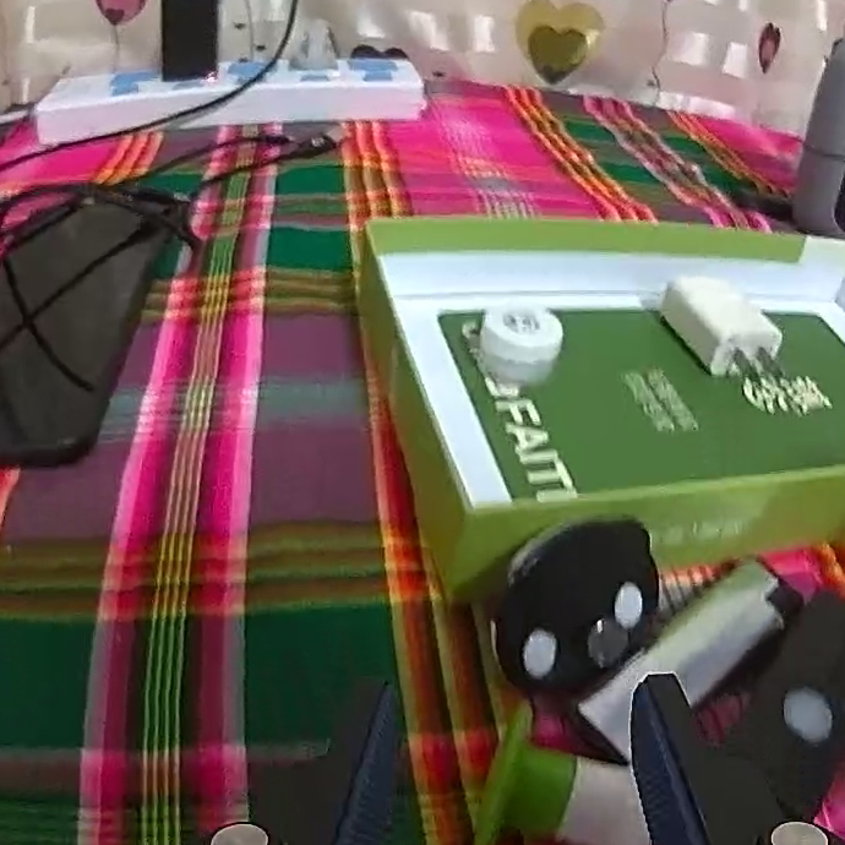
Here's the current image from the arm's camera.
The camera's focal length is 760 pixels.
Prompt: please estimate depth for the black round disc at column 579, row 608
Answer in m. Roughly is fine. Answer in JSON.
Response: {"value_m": 0.17}

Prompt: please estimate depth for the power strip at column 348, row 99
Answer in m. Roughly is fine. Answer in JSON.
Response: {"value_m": 0.42}

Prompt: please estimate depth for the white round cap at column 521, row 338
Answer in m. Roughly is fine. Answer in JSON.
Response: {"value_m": 0.24}

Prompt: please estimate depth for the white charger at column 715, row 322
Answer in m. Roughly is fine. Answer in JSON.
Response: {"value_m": 0.27}

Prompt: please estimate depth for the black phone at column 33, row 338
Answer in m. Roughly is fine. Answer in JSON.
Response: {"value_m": 0.22}

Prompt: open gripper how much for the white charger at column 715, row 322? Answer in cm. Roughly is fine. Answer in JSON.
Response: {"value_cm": 5}

